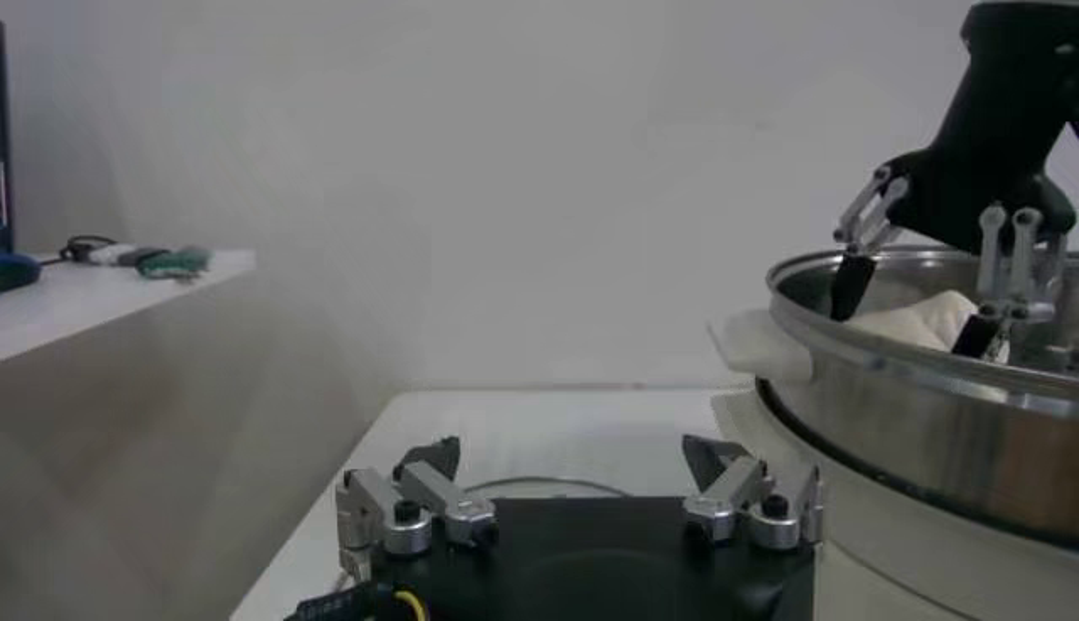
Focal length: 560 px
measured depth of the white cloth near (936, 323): 384 millimetres.
